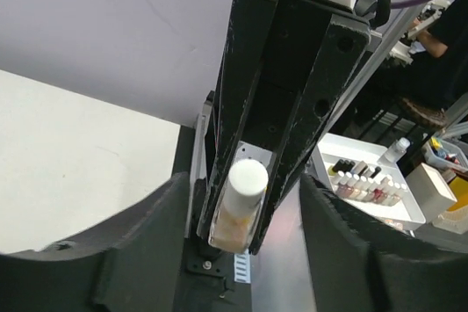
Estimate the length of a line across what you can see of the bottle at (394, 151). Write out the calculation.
True span: about 8.3 cm
Endpoints: (385, 161), (407, 139)
Span in pixels = sqrt((407 - 385)^2 + (161 - 139)^2) = 31 px
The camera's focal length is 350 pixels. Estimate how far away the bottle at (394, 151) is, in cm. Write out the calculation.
Depth = focal length * true span / span in pixels = 350 * 8.3 / 31 = 93.7 cm
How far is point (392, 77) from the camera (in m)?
1.878
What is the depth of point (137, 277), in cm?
8.4
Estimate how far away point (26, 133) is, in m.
0.618
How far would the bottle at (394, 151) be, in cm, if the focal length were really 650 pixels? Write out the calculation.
Depth = focal length * true span / span in pixels = 650 * 8.3 / 31 = 174.0 cm
